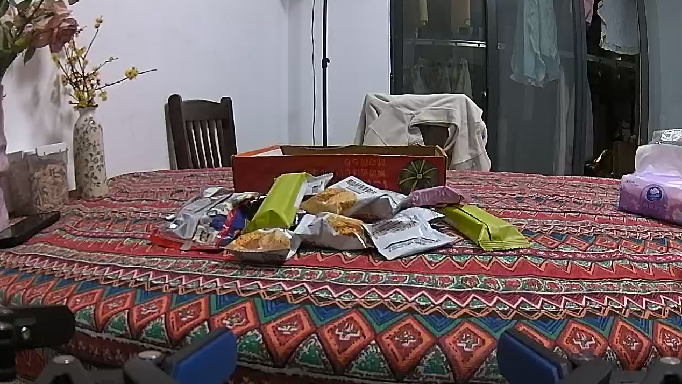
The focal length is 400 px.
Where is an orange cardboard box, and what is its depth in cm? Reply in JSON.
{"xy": [401, 170], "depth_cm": 56.3}
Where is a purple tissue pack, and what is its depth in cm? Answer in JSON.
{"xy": [661, 189], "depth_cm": 47.5}
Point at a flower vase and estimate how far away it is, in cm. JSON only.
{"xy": [91, 175], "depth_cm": 65.0}
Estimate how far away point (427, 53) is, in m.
2.54
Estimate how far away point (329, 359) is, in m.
0.21
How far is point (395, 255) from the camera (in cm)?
34.8
